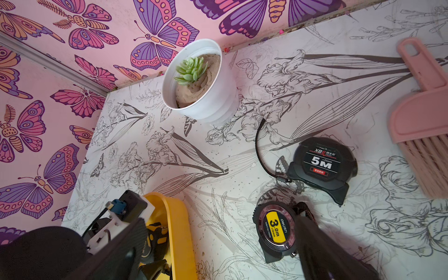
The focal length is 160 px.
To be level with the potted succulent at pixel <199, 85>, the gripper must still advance 21.2cm.
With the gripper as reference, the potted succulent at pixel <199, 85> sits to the left.
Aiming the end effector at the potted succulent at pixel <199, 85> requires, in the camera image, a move up.
